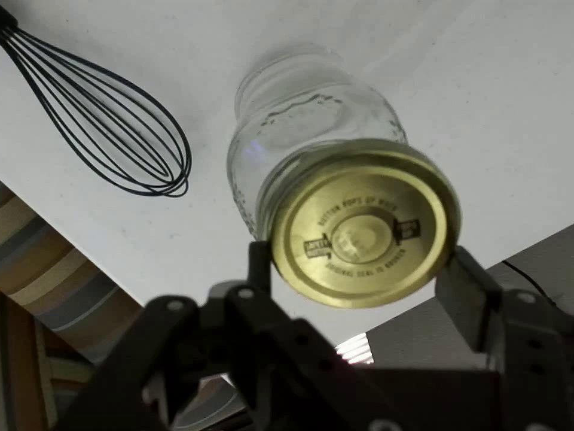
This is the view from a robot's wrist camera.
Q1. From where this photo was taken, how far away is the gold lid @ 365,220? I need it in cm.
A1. 15

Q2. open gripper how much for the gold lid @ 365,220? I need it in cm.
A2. 6

